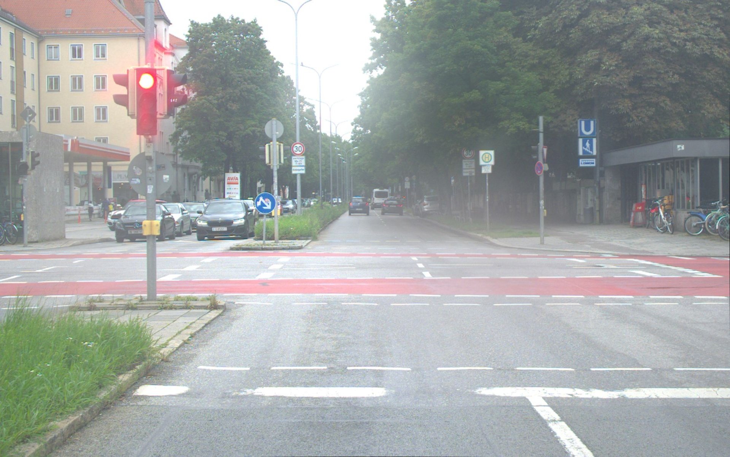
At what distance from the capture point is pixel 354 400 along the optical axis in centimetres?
966

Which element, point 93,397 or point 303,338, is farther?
point 303,338

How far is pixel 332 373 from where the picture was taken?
11.1 metres

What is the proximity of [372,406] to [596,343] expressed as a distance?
4.57 m

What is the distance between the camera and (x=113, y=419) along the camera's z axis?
8639 mm

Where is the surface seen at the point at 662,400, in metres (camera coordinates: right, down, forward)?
(2.22, 1.30, 9.65)

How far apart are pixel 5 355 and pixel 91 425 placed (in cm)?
83

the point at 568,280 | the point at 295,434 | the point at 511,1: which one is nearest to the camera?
the point at 295,434

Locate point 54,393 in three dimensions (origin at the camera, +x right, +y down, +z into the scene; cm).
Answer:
(-191, 104, 808)

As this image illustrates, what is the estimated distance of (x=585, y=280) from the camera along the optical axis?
2285 cm

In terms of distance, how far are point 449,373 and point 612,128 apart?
45.4 metres

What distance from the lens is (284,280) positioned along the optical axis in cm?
2315

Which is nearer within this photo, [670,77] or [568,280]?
[568,280]

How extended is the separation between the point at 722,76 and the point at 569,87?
20.7 feet

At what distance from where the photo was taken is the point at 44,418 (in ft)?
24.9

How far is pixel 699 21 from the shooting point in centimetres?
5398

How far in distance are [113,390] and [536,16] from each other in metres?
50.8

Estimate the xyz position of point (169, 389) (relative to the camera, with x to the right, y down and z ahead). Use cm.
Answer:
(-149, 126, 1004)

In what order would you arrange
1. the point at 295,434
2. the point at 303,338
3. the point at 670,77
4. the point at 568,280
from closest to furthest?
the point at 295,434, the point at 303,338, the point at 568,280, the point at 670,77

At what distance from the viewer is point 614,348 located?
1302cm

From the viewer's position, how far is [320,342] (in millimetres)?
13452

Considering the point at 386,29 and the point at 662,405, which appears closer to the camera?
the point at 662,405

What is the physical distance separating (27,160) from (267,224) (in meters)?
8.23
